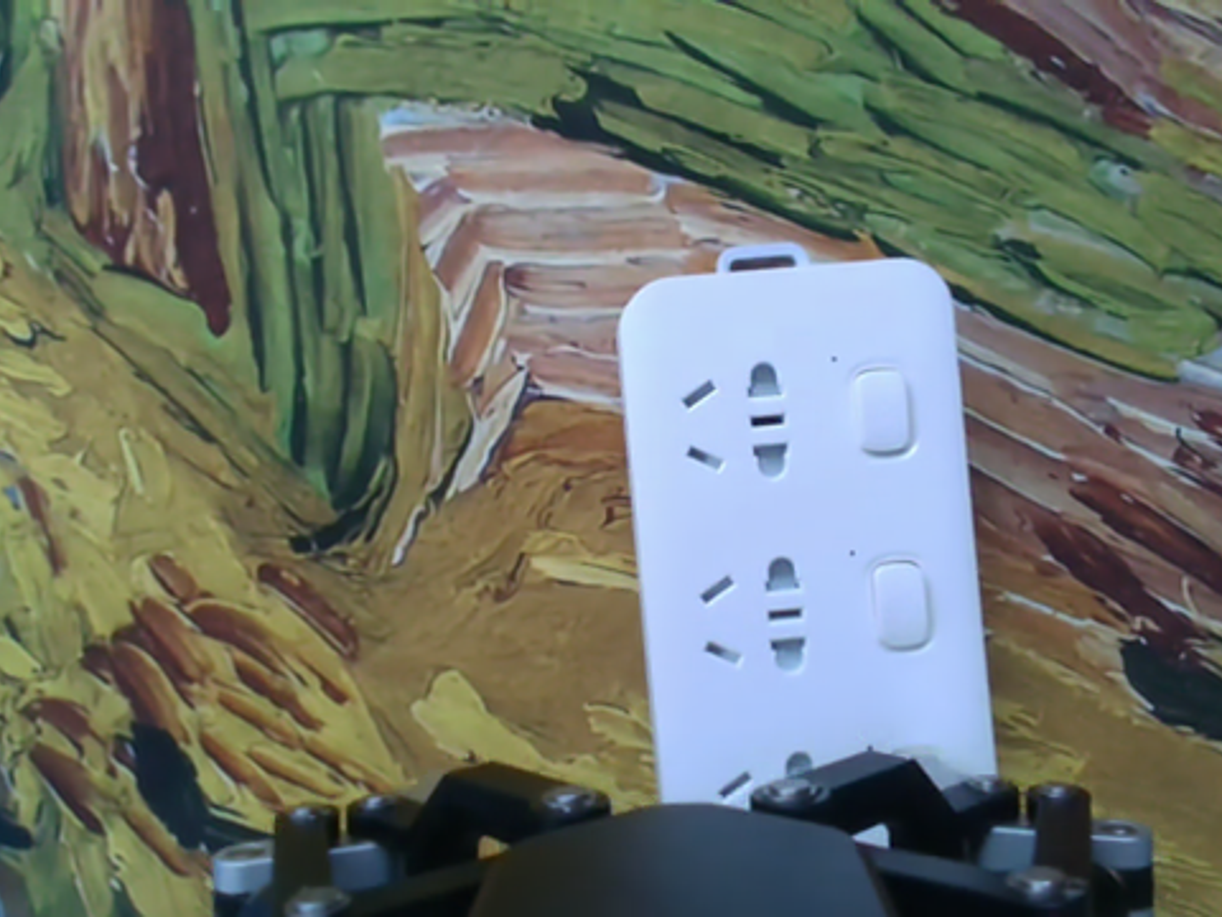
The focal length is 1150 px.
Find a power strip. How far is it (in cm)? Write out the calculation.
Position in the image: (785, 352)
Opposite edges: (637, 535), (967, 505)
Span in pixels = sqrt((967 - 637)**2 + (535 - 505)**2) = 331 px
Real span ~ 7.1 cm
Distance from the camera = focal length * real span / span in pixels = 1150 * 7.1 / 331 = 24.7 cm
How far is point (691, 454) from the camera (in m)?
0.24
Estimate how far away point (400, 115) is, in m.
0.26
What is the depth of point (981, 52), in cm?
27.4
